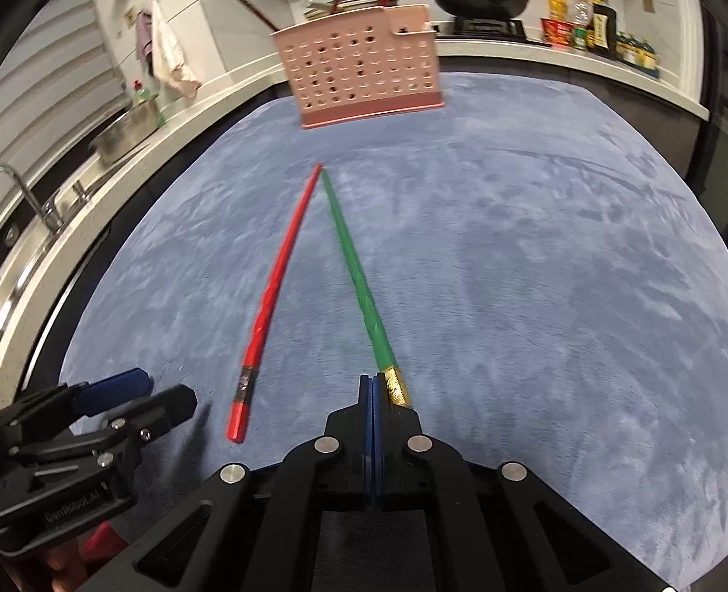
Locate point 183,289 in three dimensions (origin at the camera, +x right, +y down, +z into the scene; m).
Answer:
(-0.142, -0.006, 0.207)

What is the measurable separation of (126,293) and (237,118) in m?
0.541

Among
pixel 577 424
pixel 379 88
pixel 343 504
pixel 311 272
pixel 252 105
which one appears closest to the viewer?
pixel 343 504

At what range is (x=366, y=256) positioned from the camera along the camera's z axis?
179mm

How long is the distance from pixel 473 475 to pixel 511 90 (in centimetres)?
48.8

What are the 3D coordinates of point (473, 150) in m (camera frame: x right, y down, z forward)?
(0.095, -0.130, 0.232)

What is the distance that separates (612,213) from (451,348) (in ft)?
0.542

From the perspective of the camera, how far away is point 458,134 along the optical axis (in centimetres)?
25.5

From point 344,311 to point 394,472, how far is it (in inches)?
3.87

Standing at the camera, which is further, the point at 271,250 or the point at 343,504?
the point at 271,250

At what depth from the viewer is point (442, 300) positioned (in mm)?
148

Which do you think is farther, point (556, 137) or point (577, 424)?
point (556, 137)

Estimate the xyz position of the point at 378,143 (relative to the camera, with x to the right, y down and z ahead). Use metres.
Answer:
(0.013, -0.152, 0.271)

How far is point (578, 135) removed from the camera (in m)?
0.229

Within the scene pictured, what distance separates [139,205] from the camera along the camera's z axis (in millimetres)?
392

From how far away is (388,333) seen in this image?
0.473ft

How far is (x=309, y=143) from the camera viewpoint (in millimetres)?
311

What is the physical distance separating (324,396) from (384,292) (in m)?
0.062

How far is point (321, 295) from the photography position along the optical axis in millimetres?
168

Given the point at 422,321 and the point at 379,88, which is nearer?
the point at 422,321

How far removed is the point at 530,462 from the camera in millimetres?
92

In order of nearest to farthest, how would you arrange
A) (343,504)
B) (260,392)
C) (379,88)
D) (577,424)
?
(343,504) < (577,424) < (260,392) < (379,88)

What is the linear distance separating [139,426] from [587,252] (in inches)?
9.75
